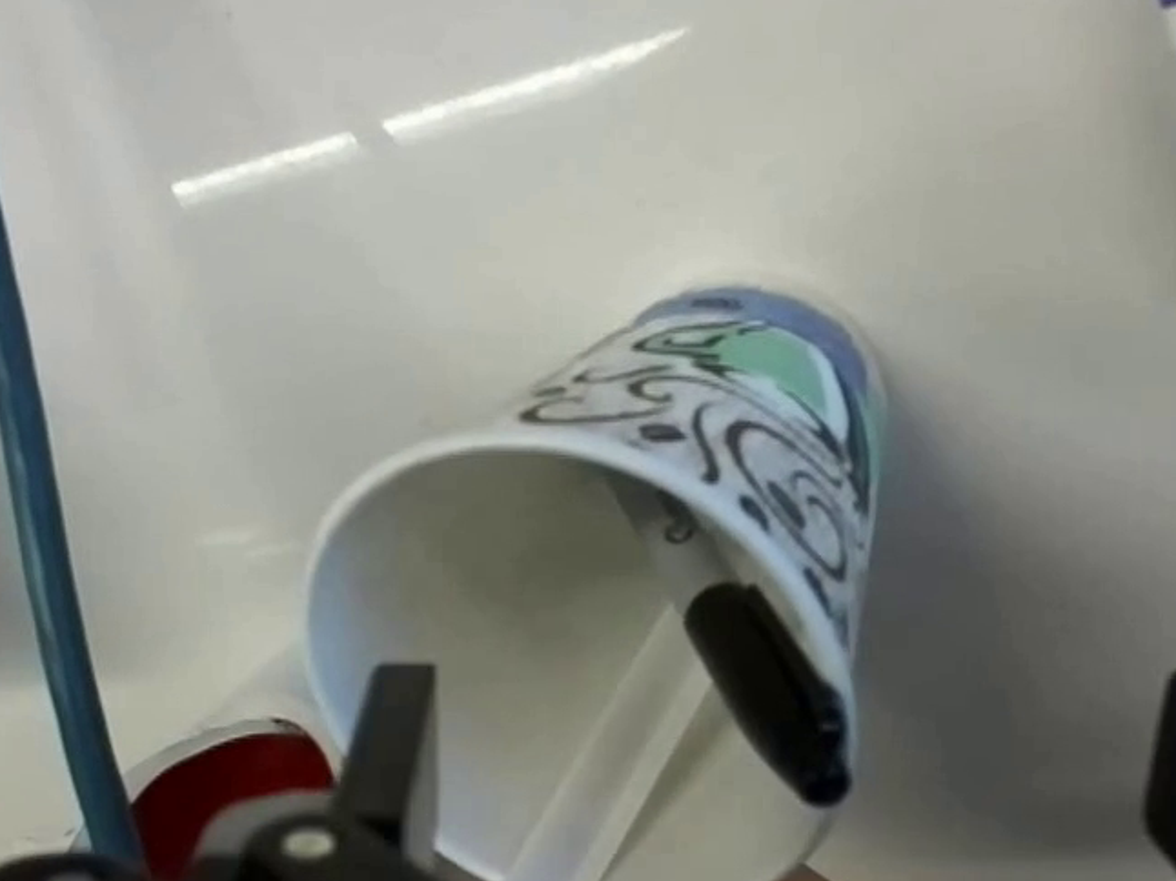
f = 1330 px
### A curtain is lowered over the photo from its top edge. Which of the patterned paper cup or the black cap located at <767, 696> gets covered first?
the patterned paper cup

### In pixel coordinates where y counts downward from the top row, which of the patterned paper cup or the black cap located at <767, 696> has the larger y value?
the black cap

